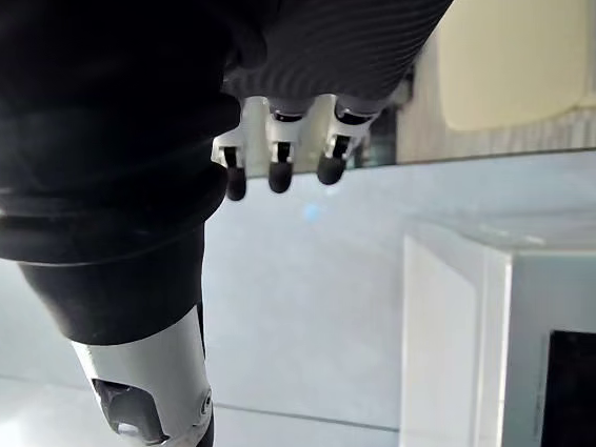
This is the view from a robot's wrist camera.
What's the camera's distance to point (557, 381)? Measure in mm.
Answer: About 172 mm from the camera.
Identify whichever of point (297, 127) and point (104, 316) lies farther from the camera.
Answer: Point (297, 127) is the more distant one.
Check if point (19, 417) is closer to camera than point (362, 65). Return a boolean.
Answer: false
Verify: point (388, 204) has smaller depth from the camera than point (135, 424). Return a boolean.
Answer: false
